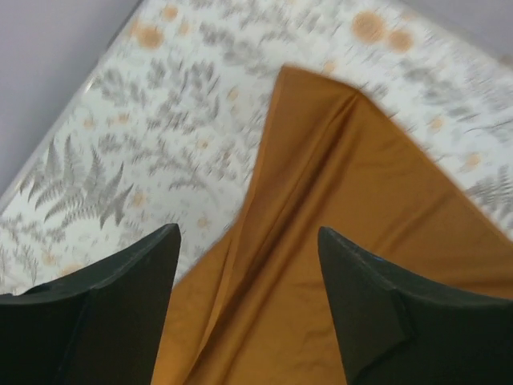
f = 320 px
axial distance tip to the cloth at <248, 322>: 0.030 meters
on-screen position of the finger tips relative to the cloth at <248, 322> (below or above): above
